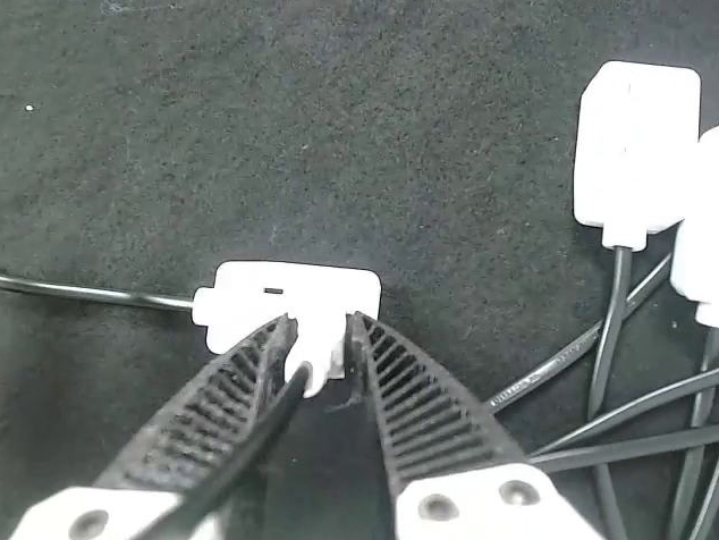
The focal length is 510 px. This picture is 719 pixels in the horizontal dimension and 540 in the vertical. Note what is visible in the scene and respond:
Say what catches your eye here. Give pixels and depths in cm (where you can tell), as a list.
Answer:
- white outlet socket (289, 293): 14.1 cm
- small white plug (318, 354)
- thin black cable (86, 293)

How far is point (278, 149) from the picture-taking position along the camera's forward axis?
0.584 feet

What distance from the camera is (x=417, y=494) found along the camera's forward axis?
0.251 feet

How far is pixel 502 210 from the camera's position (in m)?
0.167

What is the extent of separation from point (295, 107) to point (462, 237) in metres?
0.074

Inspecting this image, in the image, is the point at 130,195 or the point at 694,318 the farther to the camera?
the point at 130,195

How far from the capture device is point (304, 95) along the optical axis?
7.14 inches

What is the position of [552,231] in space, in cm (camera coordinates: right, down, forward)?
(6.1, -1.2, 16.5)

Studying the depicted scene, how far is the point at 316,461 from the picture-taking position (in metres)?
0.157

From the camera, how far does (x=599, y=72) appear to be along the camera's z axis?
0.535 ft

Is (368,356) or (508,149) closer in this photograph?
(368,356)

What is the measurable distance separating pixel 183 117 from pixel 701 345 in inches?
7.23

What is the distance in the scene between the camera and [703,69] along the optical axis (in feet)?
0.562

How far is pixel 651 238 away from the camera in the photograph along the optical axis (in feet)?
0.529

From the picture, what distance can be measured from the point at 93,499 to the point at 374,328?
68mm

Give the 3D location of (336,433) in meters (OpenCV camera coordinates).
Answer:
(-0.007, 0.050, 0.158)

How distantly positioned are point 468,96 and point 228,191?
8.8cm

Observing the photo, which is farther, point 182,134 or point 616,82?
point 182,134
